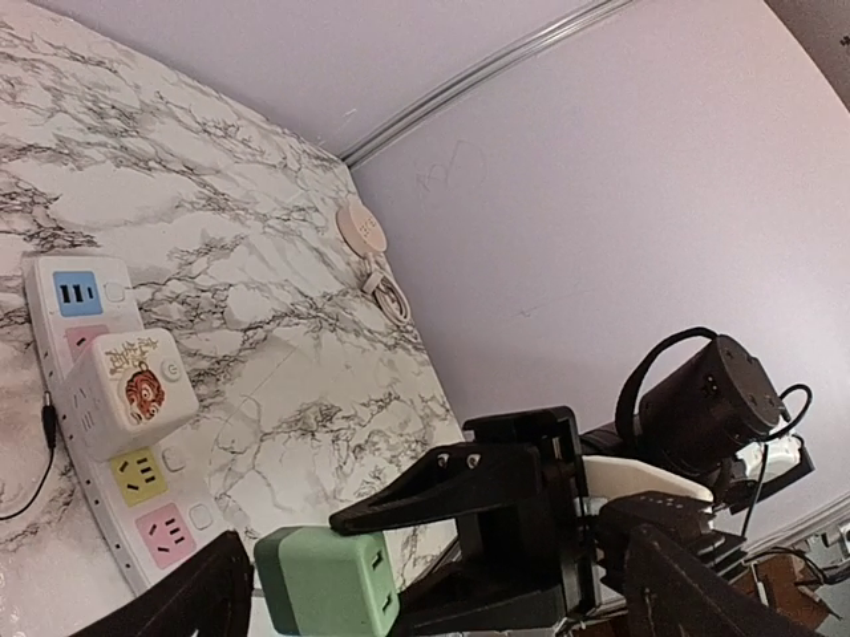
(1) In the picture from the camera on the wrist, what's the up/down difference between the green plug and the gripper's direction line? No need to be exact. Say it as you would aloud.
Solution: down by five centimetres
(2) Is the target, the green plug, left or right of where the fingers are?
Solution: left
(3) How far are the pincers' tips from the white power strip? No need to be exact. Say it as you would aloud.
Solution: twenty-two centimetres
(4) How far in front of the tool tip does the green plug sit along the gripper's pointing direction, ignoring sideways offset? No need to be exact. Say it as you would aloud.
Solution: two centimetres
